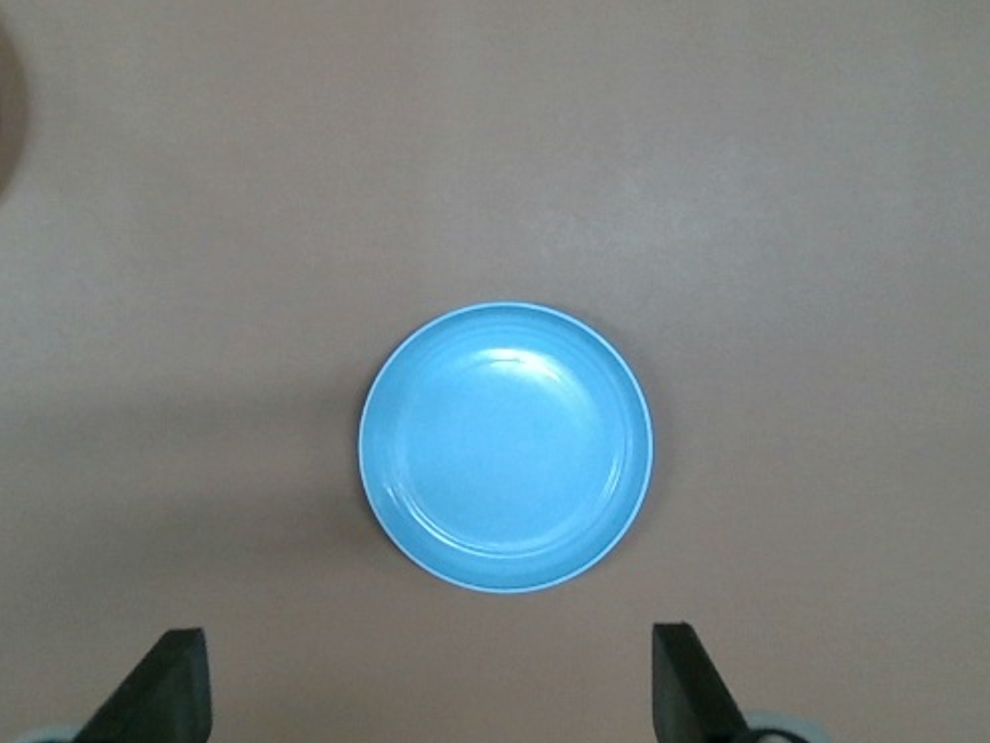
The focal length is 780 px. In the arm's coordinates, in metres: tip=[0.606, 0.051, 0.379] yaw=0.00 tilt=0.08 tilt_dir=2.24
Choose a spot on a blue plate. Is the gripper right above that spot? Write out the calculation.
Blue plate: at (505, 430)
Spot straight below the gripper: (491, 413)
Gap right in the image ≈ 0.009 m
Gap up in the image ≈ -0.012 m
Image right, in the arm's axes = (cos(yaw), sin(yaw)) = (cos(0.00), sin(0.00)) = (1.000, 0.000)
Image up, in the arm's axes = (-sin(yaw), cos(yaw)) = (0.000, 1.000)
Move = gap right × image right + gap up × image up = 0.009 × (1.000, 0.000) + (-0.012) × (0.000, 1.000) = (0.009, -0.012) m
Goal = tip + move = (0.606, 0.051) + (0.009, -0.012) = (0.615, 0.039) m
Length of the move = √(0.009² + (-0.012)²) = 0.015 m
Lined up (within 0.02 m)? 0.015 < 0.02, so yes
